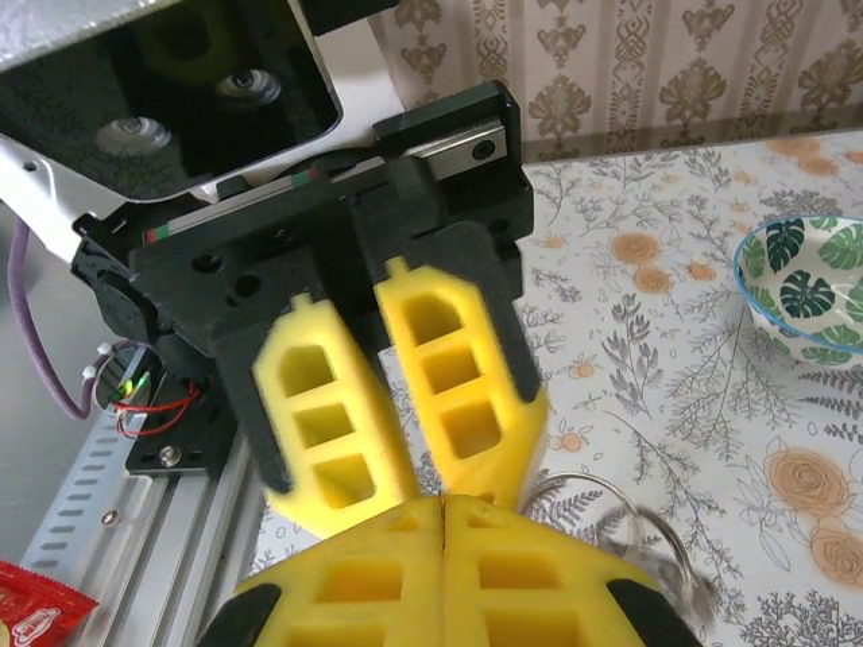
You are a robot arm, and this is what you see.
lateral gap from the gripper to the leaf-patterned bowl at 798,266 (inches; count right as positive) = 10
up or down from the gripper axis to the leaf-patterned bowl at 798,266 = down
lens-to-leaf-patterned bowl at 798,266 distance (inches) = 14
